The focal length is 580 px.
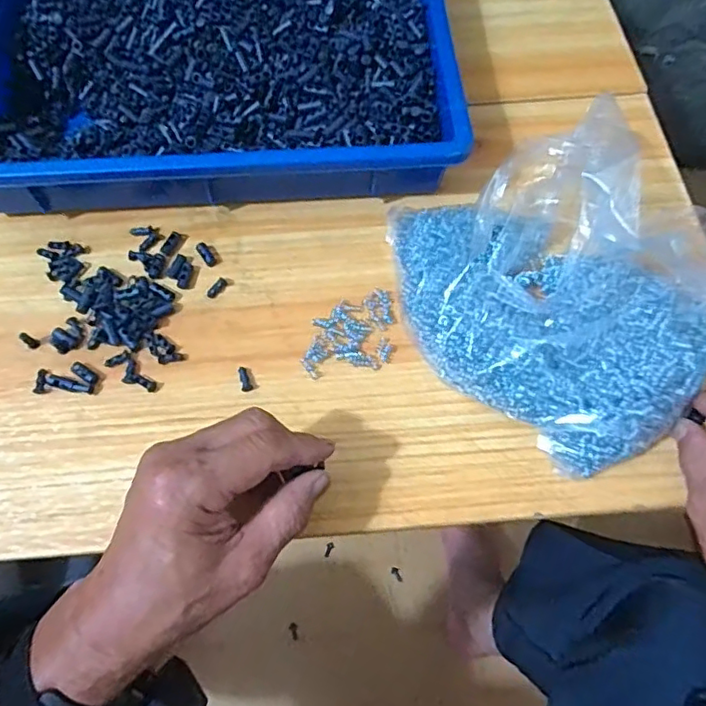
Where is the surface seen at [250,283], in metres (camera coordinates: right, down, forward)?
(-0.074, -0.050, 0.408)

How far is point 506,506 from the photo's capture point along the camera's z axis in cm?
35.3

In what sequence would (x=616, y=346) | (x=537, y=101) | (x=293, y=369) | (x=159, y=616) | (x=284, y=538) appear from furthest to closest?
(x=537, y=101) → (x=293, y=369) → (x=616, y=346) → (x=284, y=538) → (x=159, y=616)

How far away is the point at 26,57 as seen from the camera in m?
0.44

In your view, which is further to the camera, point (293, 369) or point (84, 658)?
point (293, 369)

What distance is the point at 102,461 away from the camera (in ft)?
1.20

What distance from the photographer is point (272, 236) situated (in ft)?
1.40

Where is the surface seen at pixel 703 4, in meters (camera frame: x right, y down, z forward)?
(0.475, -0.475, 0.775)

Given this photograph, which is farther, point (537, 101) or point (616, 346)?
point (537, 101)

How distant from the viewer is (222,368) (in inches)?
15.06

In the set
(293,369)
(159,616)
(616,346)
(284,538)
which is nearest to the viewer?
(159,616)

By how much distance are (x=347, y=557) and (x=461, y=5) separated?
0.70 m

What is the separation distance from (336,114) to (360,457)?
242 millimetres

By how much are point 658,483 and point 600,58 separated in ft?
1.19

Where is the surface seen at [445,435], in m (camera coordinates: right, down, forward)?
(0.058, 0.051, 0.369)

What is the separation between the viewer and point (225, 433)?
0.29 meters

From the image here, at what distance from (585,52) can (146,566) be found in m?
0.52

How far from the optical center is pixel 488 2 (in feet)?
1.70

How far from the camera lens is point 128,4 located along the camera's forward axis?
45.1 cm

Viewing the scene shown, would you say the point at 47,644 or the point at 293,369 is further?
the point at 293,369

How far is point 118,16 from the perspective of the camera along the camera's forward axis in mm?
451

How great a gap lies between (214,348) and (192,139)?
0.487 ft

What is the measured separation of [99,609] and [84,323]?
0.636ft
